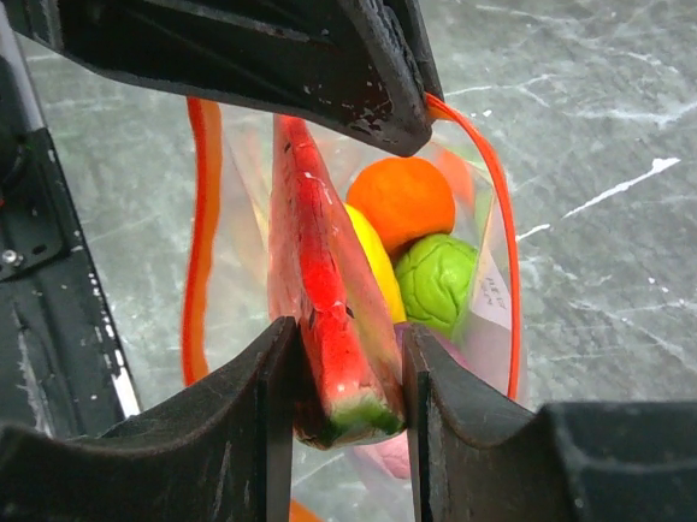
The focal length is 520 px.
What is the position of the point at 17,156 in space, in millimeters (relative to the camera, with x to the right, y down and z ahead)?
(-256, -81, 415)

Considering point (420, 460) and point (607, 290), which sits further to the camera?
point (607, 290)

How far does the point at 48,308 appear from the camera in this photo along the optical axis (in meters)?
0.395

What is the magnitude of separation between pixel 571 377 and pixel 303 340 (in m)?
0.276

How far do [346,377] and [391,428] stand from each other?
0.060 ft

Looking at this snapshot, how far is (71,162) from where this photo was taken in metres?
0.431

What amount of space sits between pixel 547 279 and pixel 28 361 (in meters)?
0.376

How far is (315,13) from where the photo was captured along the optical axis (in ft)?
0.323

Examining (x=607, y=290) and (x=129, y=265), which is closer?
(x=607, y=290)

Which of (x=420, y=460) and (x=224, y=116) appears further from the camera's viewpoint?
(x=224, y=116)

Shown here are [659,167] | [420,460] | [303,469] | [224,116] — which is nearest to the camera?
[420,460]

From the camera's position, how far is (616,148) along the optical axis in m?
0.386

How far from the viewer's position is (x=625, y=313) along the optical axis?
0.352 m

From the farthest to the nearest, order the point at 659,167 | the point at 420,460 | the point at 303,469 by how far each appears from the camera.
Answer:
the point at 659,167 > the point at 303,469 > the point at 420,460

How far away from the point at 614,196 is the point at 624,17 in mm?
160

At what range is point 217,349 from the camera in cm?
37.5

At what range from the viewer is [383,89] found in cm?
11.1

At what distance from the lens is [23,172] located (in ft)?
1.371

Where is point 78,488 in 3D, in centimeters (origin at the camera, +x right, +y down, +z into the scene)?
(-2.3, 2.0, 4.6)

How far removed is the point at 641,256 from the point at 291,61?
1.105 feet

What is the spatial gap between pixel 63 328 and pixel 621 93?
46.0 cm

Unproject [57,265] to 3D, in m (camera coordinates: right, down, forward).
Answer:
(-0.221, 0.003, 0.405)

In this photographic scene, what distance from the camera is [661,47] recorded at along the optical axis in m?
0.406
